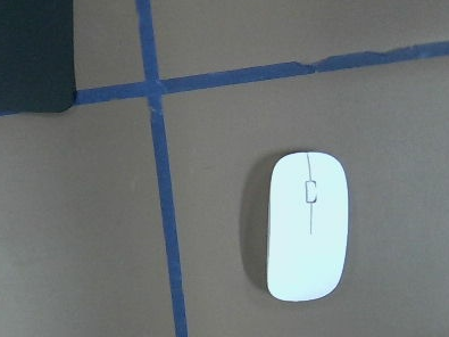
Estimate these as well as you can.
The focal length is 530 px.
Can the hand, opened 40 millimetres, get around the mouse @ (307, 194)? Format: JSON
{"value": false}

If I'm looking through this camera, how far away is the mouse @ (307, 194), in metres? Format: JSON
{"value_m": 0.375}

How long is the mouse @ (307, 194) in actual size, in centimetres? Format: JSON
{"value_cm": 11.3}

